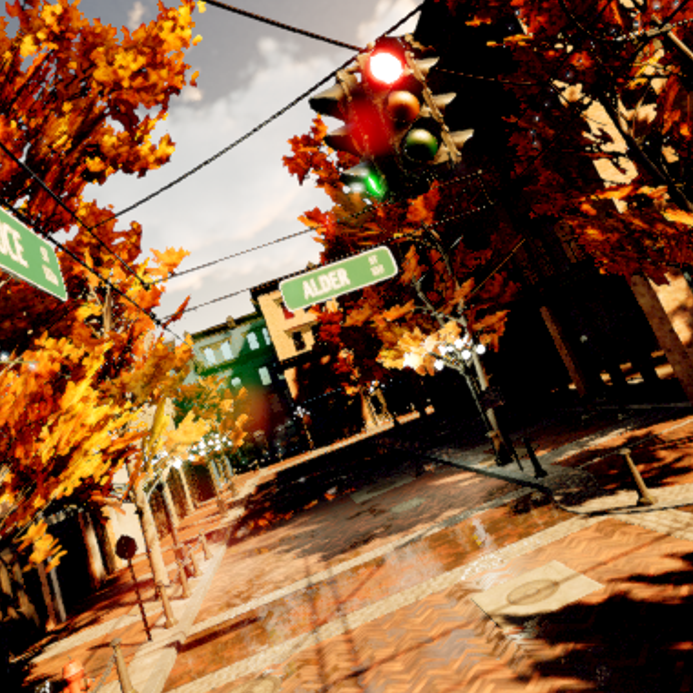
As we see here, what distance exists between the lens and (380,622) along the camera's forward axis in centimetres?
925

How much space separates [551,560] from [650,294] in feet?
26.1

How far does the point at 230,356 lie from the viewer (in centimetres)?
6312

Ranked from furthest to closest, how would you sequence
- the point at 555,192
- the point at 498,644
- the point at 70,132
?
the point at 555,192 > the point at 70,132 > the point at 498,644

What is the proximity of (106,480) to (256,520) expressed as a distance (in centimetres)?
1680

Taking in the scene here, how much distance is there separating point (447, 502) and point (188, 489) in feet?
86.1

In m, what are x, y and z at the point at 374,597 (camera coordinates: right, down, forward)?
(0.42, 4.04, 10.36)

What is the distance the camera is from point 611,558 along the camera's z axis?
847 cm

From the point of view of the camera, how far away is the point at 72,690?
8.63 metres

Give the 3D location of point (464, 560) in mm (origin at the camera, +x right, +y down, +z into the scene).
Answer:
(1916, 3476, 10490)

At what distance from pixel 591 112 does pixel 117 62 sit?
455 inches

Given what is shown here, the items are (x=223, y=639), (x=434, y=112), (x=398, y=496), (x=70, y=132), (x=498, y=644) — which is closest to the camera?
(x=434, y=112)

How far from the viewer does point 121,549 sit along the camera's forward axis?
12.2 m

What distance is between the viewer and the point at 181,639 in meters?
11.7

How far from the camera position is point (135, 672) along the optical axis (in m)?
10.6

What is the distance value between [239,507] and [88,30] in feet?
79.4

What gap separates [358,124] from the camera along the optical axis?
3656 millimetres

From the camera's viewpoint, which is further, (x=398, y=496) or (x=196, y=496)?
(x=196, y=496)

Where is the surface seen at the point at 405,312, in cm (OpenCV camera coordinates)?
(170, -108, 1737)

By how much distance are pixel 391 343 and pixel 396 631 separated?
10741 mm

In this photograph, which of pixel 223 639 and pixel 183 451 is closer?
pixel 223 639

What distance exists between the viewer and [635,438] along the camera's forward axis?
13.8m

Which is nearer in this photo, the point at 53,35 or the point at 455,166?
the point at 455,166
